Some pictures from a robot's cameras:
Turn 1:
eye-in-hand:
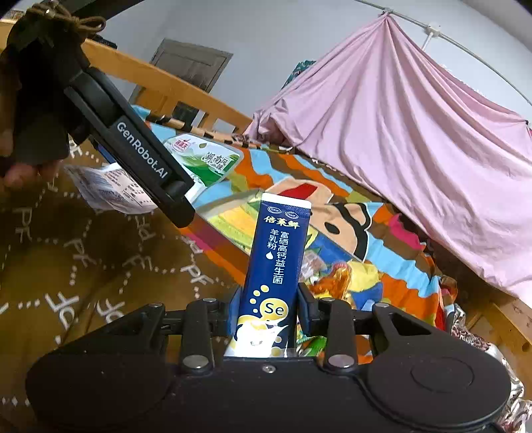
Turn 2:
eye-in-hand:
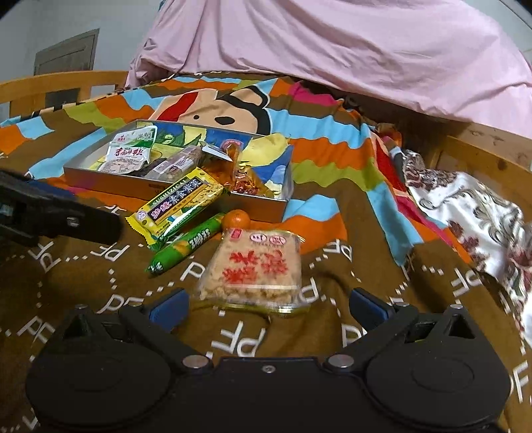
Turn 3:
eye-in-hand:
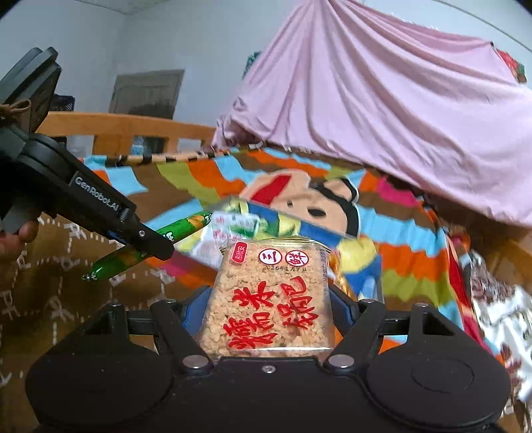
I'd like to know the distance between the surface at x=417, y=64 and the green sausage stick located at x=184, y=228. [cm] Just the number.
88.8

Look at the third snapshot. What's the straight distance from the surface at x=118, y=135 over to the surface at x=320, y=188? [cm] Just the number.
54.8

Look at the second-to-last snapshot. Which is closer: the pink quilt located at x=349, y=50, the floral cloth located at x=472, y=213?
floral cloth

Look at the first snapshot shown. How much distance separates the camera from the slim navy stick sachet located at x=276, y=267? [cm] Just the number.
13.2

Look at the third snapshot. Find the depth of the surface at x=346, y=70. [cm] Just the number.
77.7

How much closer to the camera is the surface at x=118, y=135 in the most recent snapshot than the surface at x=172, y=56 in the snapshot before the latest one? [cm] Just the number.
17.0

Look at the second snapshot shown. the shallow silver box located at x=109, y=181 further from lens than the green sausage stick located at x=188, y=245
Yes.

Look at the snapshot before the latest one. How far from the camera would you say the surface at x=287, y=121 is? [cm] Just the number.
54.2

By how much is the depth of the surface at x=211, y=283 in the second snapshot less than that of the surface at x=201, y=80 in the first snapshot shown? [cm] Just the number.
123.1

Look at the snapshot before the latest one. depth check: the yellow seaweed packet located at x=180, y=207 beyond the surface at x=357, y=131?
No.

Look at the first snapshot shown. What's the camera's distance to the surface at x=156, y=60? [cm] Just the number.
160.3

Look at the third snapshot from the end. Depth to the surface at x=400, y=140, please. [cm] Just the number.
77.8

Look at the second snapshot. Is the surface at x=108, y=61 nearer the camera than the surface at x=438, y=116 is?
No.

